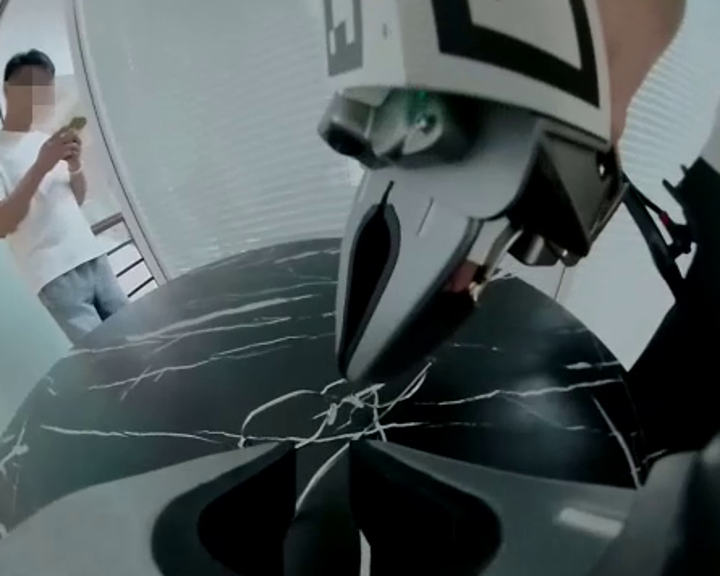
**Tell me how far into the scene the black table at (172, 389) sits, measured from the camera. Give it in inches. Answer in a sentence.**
The camera is separated from the black table at (172, 389) by 7.2 in.

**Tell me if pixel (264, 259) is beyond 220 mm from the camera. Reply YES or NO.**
YES

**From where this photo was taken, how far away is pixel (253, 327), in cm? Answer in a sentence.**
Pixel (253, 327) appears at a camera distance of 25.7 cm.

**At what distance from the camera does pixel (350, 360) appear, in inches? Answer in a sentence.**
Pixel (350, 360) is at a depth of 5.0 in.

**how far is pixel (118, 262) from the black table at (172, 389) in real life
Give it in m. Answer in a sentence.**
Between the black table at (172, 389) and pixel (118, 262), the distance is 2.147 m.

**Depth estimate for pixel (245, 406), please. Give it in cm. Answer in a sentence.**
The range from the camera to pixel (245, 406) is 16.6 cm.

